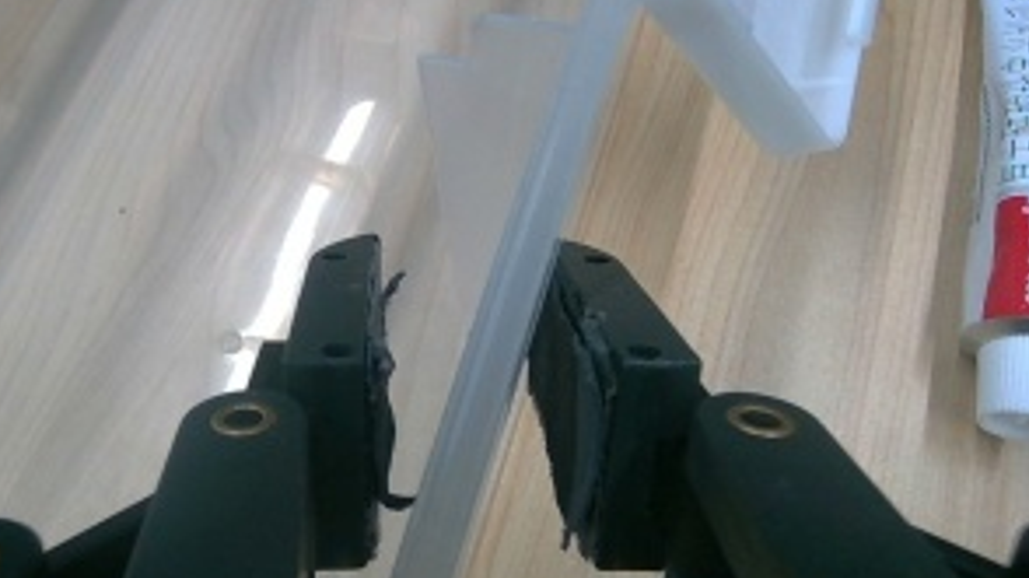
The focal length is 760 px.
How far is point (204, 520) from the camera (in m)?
0.063
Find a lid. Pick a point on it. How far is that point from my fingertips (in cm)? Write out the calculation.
Where the fingertips would meet: pixel (474, 329), depth ≈ 11.2 cm
Lid: pixel (1027, 362), depth ≈ 14.0 cm
Forward = object depth − fingertip depth = 14.0 − 11.2 = 2.8 cm
Right of the fingertips ≈ 10.6 cm
Down from the fingertips ≈ 0.7 cm
Straight-line distance = √(forward² + right² + down²) = √(2.8² + 10.6² + 0.7²) = 11.0 cm
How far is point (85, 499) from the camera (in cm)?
17.3
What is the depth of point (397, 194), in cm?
19.4
